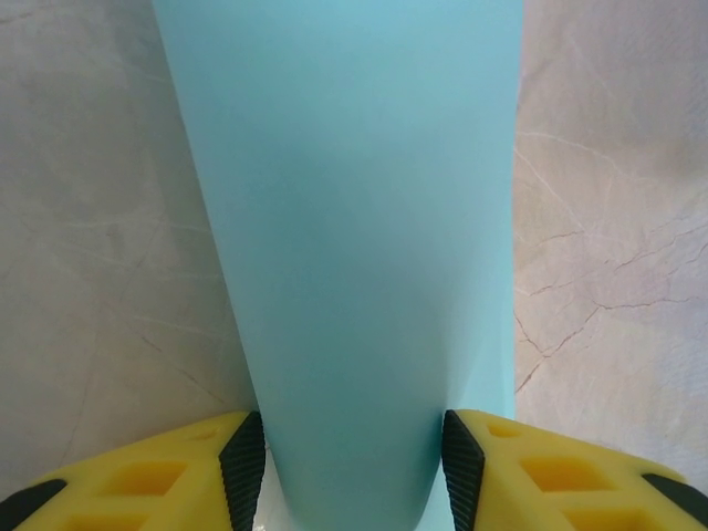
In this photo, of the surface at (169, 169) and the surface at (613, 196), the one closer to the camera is the surface at (169, 169).
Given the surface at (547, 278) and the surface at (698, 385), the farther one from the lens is the surface at (698, 385).
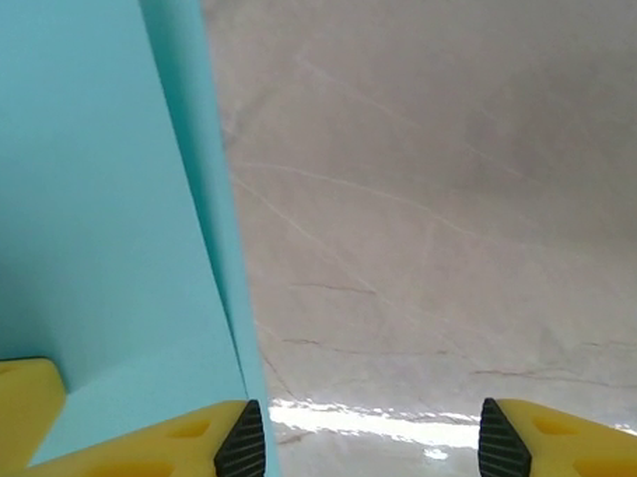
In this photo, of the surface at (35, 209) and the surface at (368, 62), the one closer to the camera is the surface at (368, 62).
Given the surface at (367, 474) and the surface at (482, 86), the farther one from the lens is the surface at (367, 474).
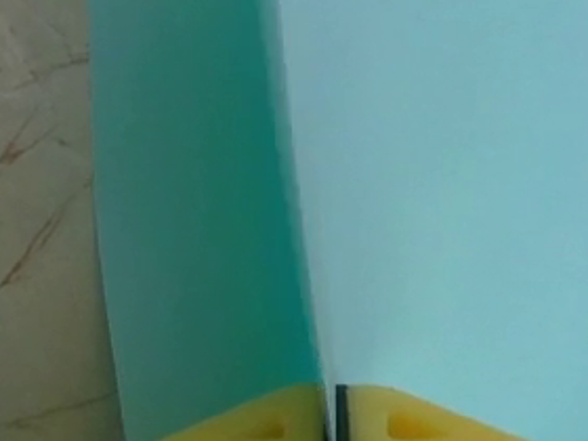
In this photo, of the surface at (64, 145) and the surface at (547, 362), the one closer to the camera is the surface at (64, 145).
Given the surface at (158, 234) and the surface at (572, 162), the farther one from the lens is the surface at (572, 162).
